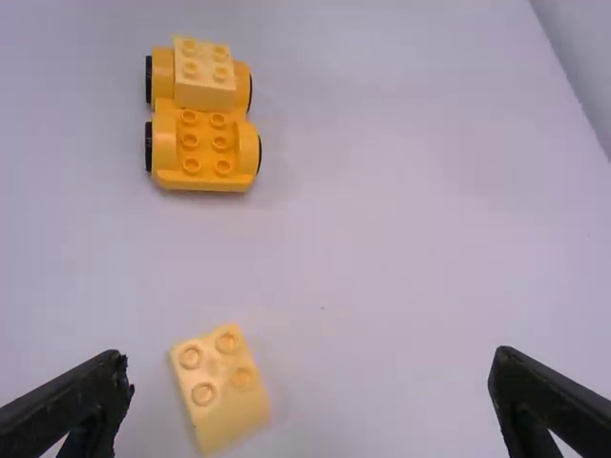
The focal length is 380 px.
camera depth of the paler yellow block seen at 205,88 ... 20.0 centimeters
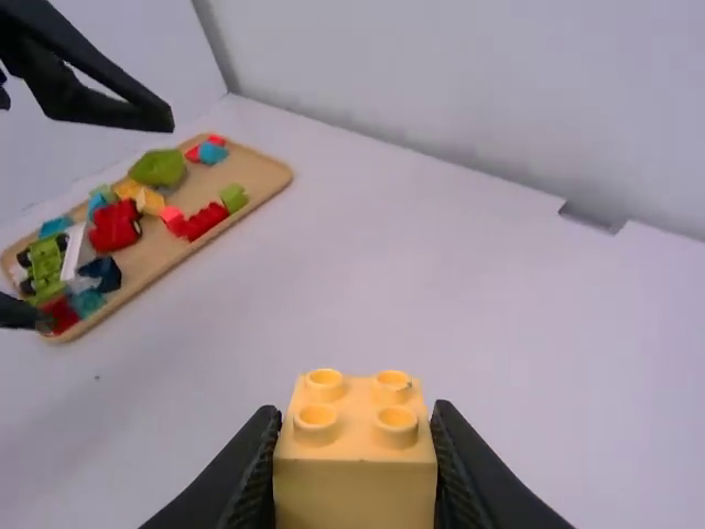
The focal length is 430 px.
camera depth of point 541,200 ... 50.4 centimeters
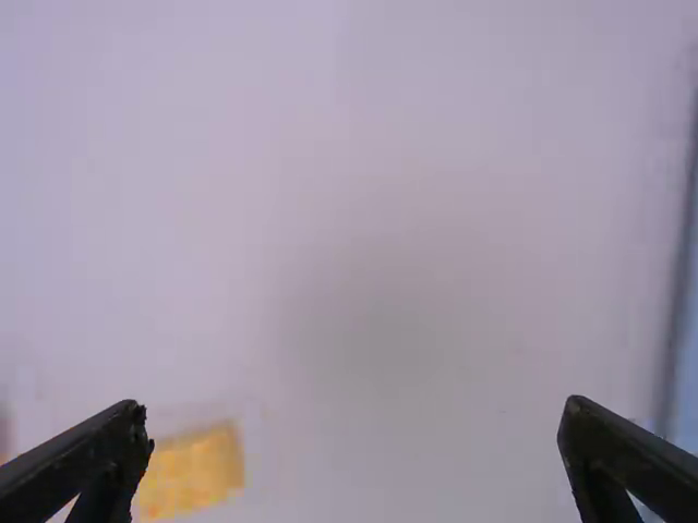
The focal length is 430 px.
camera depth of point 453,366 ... 22.5 centimeters
